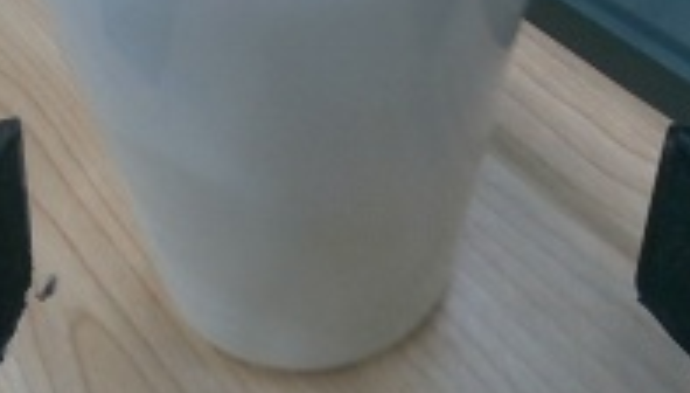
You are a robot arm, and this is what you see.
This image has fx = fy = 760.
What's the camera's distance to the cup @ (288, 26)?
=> 0.077 m.
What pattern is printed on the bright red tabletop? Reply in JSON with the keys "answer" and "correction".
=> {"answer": null, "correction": "The tabletop is not bright red; it is light brown with a wood grain."}
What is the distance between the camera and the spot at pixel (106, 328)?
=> 0.161 m.
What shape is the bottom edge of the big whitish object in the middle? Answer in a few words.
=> Rounded, like a curve
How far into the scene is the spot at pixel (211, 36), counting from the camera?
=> 0.078 m.
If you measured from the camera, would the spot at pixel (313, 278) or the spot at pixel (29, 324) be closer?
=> The spot at pixel (313, 278).
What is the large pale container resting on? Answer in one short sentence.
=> It is resting on a wood-grain surface.
